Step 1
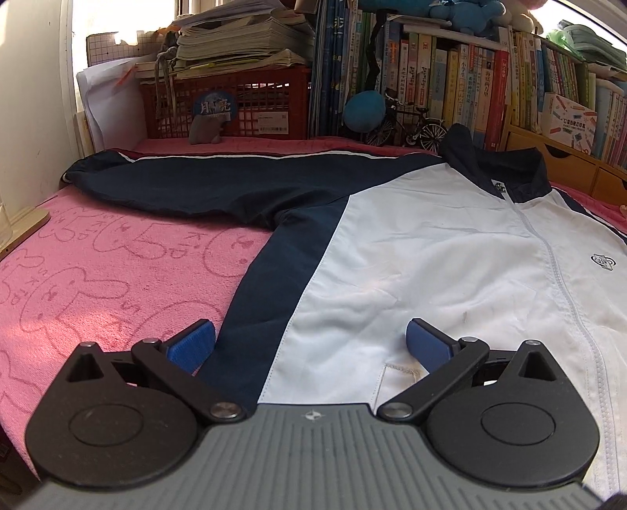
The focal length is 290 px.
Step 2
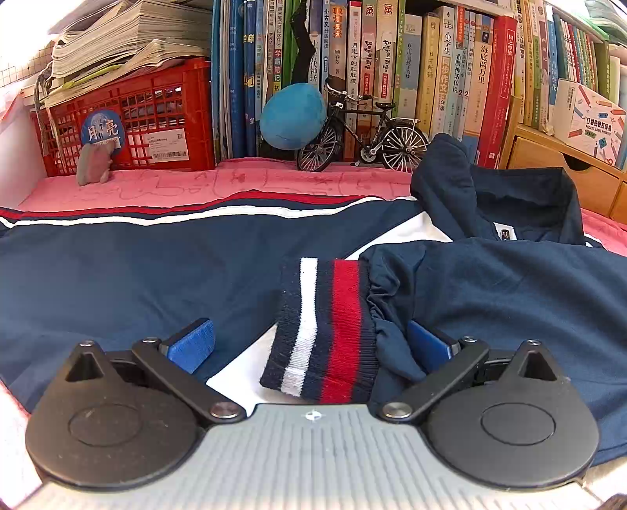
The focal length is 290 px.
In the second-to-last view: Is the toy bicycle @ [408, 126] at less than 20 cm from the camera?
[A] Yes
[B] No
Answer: [B] No
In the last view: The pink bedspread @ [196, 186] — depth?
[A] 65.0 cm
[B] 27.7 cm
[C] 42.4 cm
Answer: [B] 27.7 cm
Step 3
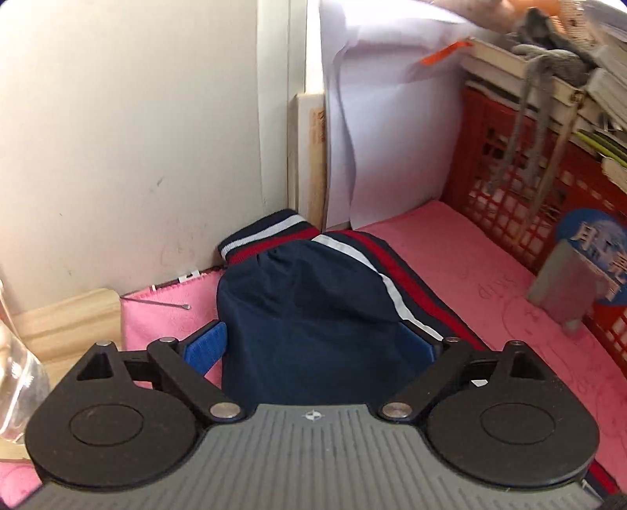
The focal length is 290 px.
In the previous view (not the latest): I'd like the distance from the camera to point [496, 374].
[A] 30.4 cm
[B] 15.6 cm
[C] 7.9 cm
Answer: [C] 7.9 cm
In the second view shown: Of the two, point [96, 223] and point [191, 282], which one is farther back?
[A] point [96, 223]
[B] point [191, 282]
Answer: [A] point [96, 223]
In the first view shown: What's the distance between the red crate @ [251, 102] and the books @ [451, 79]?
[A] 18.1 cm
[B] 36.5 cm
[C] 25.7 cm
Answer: [B] 36.5 cm
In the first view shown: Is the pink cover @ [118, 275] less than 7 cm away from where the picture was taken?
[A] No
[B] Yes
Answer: [A] No
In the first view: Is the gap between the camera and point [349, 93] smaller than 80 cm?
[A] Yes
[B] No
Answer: [A] Yes
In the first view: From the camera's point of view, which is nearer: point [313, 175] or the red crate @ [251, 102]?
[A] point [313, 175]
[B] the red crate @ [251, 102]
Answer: [A] point [313, 175]
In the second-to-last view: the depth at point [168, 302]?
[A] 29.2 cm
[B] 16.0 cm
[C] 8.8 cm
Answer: [B] 16.0 cm
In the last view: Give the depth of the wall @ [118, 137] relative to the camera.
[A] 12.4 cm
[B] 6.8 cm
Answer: [A] 12.4 cm
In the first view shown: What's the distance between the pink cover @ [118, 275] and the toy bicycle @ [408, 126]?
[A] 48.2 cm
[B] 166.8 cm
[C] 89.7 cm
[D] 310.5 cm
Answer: [A] 48.2 cm
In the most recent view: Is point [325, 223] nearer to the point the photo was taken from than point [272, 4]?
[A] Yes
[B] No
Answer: [B] No
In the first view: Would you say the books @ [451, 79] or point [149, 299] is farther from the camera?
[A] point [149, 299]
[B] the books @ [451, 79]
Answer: [B] the books @ [451, 79]
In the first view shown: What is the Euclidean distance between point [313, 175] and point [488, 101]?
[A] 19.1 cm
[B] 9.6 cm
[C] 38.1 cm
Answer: [C] 38.1 cm
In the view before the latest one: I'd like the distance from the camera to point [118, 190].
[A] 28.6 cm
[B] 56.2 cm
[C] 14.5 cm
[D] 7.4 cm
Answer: [A] 28.6 cm
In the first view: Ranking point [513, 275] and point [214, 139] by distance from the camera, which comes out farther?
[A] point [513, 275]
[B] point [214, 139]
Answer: [B] point [214, 139]
